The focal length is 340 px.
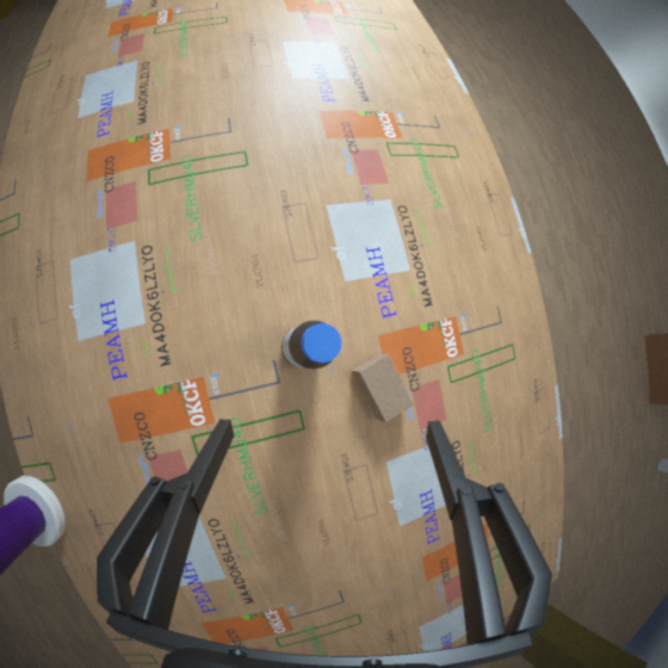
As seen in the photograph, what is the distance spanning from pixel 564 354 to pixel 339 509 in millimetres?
1392

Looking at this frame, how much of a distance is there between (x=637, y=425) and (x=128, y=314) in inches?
99.33

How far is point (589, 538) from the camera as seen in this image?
132.3cm

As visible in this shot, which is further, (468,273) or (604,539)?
(604,539)

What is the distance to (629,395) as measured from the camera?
1.452 metres

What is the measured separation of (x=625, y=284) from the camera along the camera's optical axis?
1504 millimetres

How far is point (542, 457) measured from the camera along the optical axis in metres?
0.450

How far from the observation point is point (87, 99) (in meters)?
0.307

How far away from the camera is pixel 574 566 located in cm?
128.5

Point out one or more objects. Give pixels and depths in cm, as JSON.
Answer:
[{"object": "box", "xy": [382, 388], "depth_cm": 35.6}, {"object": "bottle", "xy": [314, 345], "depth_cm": 25.8}]

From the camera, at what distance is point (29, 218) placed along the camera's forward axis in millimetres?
285

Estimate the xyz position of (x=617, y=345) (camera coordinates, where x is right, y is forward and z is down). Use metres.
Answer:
(1.588, 1.428, 0.064)

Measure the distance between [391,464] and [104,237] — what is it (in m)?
0.432

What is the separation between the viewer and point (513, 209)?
1.531 ft

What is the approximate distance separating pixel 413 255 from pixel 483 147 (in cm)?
26.4

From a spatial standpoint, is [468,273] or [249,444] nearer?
[249,444]

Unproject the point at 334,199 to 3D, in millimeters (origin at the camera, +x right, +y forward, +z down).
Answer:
(1, 388, -163)

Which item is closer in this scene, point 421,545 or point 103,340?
point 103,340
